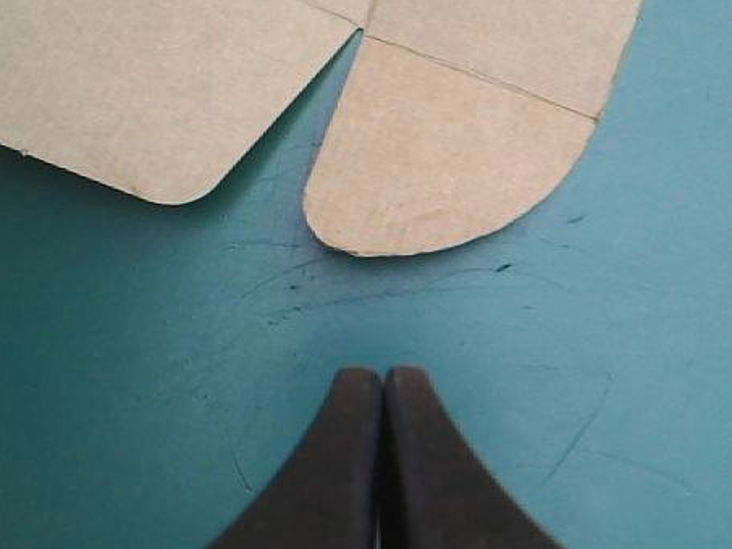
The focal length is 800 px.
camera range to the surface at <302, 304>: 22.0 centimetres
shallower of the surface at <514, 540> and the surface at <128, 189>: The surface at <514, 540>
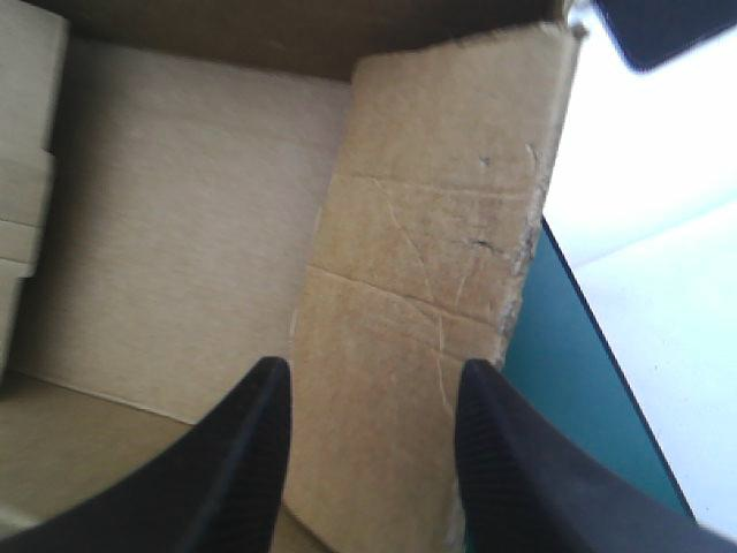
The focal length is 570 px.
camera range to the surface at <627, 55>: 25.9 centimetres
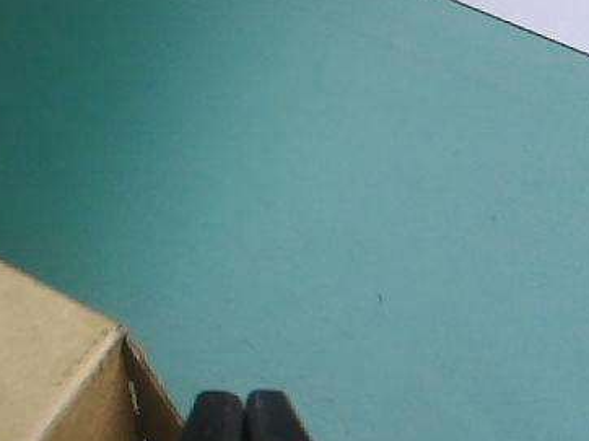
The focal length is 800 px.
camera range to the surface at <300, 191>: 48.0 centimetres
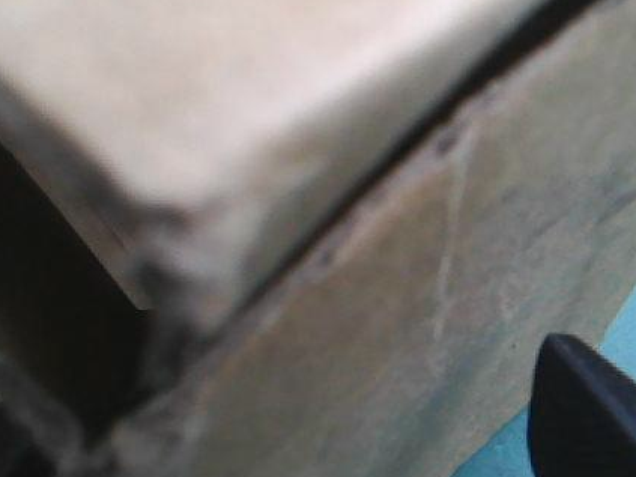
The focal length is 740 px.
camera range to the surface at <572, 351>: 11.1 centimetres
